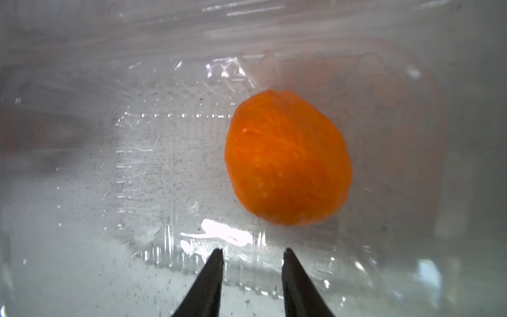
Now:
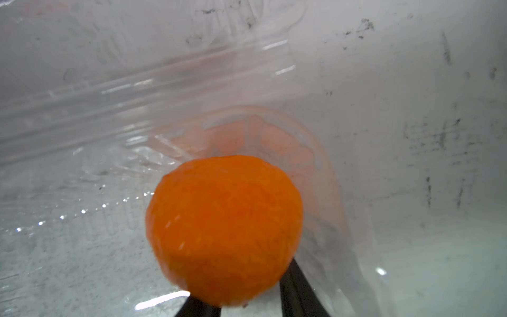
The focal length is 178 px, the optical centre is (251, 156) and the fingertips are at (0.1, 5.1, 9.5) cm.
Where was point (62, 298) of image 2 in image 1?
[171, 180]
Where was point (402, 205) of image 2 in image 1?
out of view
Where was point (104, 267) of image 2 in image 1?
[198, 164]
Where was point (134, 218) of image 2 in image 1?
[221, 129]
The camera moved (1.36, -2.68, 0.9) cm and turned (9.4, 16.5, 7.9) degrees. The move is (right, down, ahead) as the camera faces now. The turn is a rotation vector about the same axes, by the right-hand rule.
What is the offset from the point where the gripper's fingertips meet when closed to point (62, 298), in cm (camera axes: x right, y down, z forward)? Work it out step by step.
Same point in image 1: (171, 180)
Lens distortion: small, but non-square pixels can throw off triangulation
Estimated depth ≈ 10.1 cm
Right of the camera ≈ -10.7 cm
Down from the camera ≈ 7.5 cm
From the fingertips = (right, down, depth) - fingertips = (-10.7, 7.5, 10.1) - (0.1, 5.1, 9.5) = (-10.8, 2.4, 0.6) cm
Would the fingertips close on that exact spot? no
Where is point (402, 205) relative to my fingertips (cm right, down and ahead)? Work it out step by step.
Same point in image 1: out of view, so can't triangulate
Estimated depth ≈ 10.9 cm
Right of the camera ≈ 9.3 cm
Down from the camera ≈ 2.8 cm
From the fingertips = (right, down, depth) - fingertips = (9.3, 2.8, 10.9) - (0.1, 5.1, 9.5) = (9.2, -2.3, 1.4) cm
Would the fingertips close on that exact spot? no
